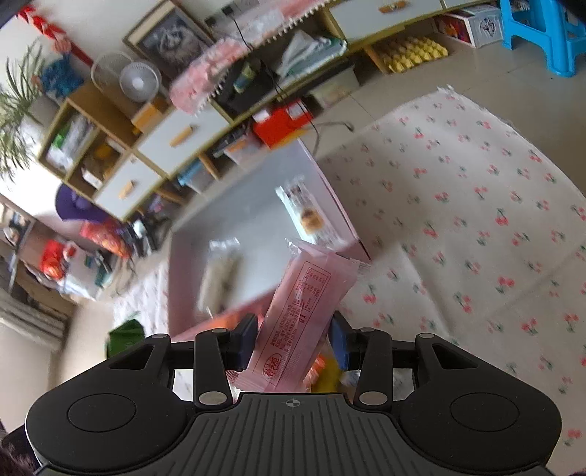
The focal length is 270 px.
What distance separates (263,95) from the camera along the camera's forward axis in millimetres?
892

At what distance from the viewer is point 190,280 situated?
38.4 cm

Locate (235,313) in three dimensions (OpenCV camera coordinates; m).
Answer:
(-0.060, 0.062, 0.272)

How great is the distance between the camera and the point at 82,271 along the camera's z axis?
142.7cm

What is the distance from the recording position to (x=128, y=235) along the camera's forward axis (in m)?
1.278

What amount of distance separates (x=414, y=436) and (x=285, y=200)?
12.34 inches

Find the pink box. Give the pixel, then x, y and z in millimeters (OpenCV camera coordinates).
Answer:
(258, 219), at (-51, -47, 383)

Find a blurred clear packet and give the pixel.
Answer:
(218, 271)

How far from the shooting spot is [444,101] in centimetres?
29.2

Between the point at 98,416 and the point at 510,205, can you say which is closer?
the point at 98,416

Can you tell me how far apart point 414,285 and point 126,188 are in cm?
125.7

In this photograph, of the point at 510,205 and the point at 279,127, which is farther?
the point at 279,127

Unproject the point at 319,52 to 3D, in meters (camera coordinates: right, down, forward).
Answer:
(0.090, -0.714, 0.782)

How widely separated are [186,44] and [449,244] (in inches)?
48.50

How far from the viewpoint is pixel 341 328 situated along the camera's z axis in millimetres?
104

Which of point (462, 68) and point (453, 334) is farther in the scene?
point (462, 68)

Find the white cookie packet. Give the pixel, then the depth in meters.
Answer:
[310, 216], 0.296 meters

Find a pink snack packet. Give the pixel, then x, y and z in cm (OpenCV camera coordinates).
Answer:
[304,315], at (0.5, 2.8, 12.0)

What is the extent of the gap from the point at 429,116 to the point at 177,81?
100.0 centimetres

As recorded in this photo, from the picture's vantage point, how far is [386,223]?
27.5 centimetres

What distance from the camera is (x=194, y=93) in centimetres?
82.5
